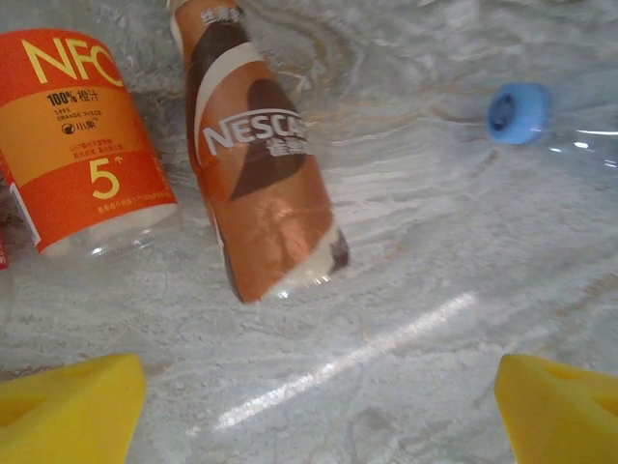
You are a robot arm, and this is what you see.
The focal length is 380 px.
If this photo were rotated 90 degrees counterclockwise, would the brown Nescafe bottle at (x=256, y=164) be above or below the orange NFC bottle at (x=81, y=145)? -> above
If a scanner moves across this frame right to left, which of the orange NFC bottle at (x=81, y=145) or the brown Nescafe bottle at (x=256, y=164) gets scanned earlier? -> the brown Nescafe bottle
